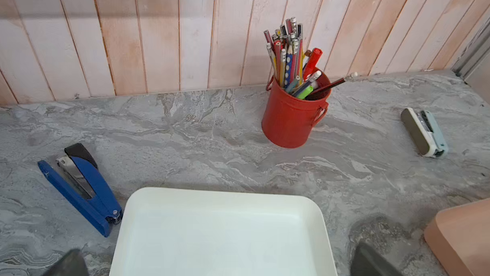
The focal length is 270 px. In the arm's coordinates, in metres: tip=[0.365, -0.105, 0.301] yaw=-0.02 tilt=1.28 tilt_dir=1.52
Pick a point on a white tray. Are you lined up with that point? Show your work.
White tray: at (223, 265)
Spot straight below the gripper: below the picture
Offset right in the picture: about 0.027 m
Offset up in the picture: about 0.084 m
Picture right, in the arm's axes = (cos(yaw), sin(yaw)) = (cos(-0.02), sin(-0.02)) = (1.000, -0.020)
Picture up, in the arm's axes = (-sin(yaw), cos(yaw)) = (0.020, 1.000)
Move = offset right * picture right + offset up * picture up = 0.027 * (1.000, -0.020) + 0.084 * (0.020, 1.000) = (0.029, 0.083) m
Target = tip + move = (0.365, -0.105) + (0.029, 0.083) = (0.394, -0.022) m
Length of the move = sqrt(0.029^2 + 0.083^2) = 0.088 m
Lined up (within 0.02 m)? 0.088 >= 0.02, so no
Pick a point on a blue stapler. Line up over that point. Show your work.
Blue stapler: at (82, 185)
Spot straight below the gripper: below the picture
Offset right in the picture: about -0.176 m
Offset up in the picture: about 0.172 m
Picture right, in the arm's axes = (cos(yaw), sin(yaw)) = (cos(-0.02), sin(-0.02)) = (1.000, -0.020)
Picture up, in the arm's axes = (-sin(yaw), cos(yaw)) = (0.020, 1.000)
Move = offset right * picture right + offset up * picture up = -0.176 * (1.000, -0.020) + 0.172 * (0.020, 1.000) = (-0.173, 0.176) m
Target = tip + move = (0.365, -0.105) + (-0.173, 0.176) = (0.192, 0.071) m
Length of the move = sqrt((-0.173)^2 + 0.176^2) = 0.247 m
Lined up before the move (within 0.02 m)? 0.247 >= 0.02, so no
